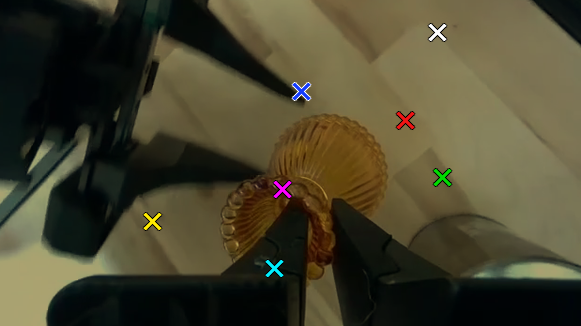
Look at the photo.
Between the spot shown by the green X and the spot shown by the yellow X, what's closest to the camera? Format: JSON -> {"result": "spot shown by the green X"}
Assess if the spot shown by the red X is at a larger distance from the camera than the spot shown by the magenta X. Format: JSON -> {"result": true}
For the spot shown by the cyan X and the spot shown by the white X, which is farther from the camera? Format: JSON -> {"result": "spot shown by the white X"}
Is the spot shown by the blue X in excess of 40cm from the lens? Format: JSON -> {"result": false}
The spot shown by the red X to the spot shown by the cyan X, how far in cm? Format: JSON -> {"result_cm": 17.2}
